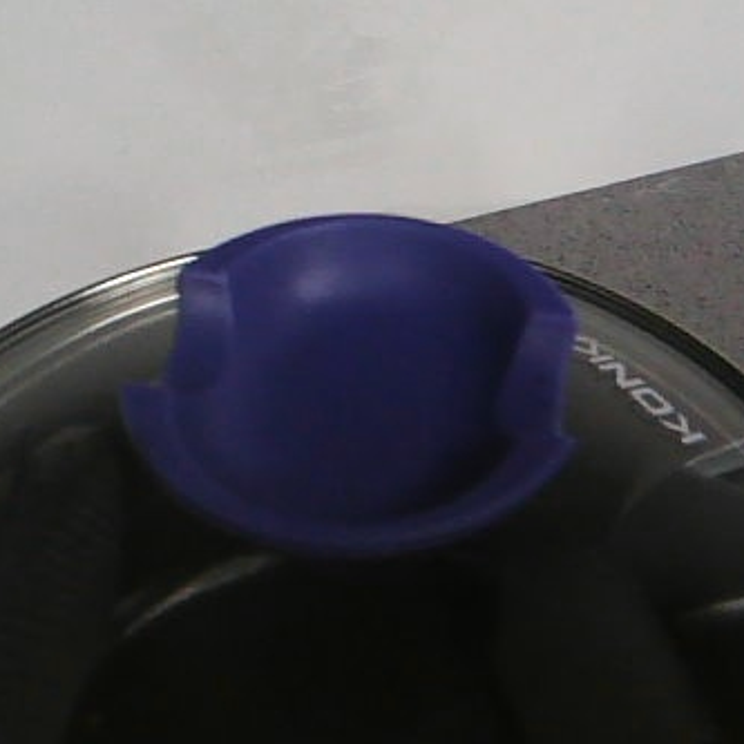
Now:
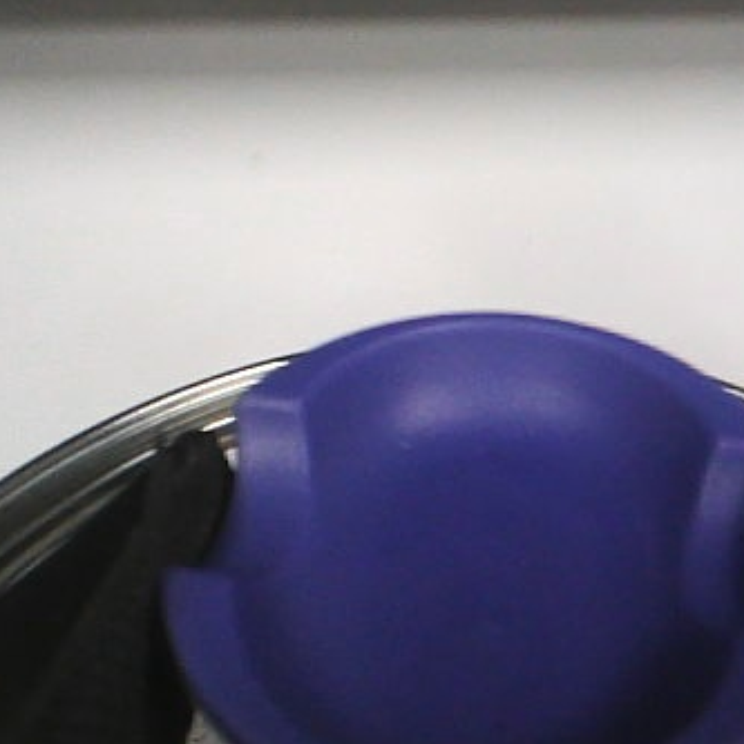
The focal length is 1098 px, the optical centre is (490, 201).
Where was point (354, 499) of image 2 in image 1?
moved
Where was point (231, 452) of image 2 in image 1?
on the gripper
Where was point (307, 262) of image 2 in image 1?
out of view
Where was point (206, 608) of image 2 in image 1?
on the gripper
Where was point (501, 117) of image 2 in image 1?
out of view
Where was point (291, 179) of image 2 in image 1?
out of view
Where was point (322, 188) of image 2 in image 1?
out of view
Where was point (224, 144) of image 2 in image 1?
out of view
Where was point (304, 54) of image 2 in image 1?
out of view
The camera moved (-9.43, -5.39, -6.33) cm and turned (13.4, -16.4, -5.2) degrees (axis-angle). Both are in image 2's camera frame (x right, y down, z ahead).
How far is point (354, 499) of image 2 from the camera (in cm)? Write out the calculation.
In image 1: it moved, so can't triangulate
Depth: about 11.3 cm
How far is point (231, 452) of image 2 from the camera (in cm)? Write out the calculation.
In image 1: it moves with the camera, so can't triangulate
Depth: about 11.4 cm
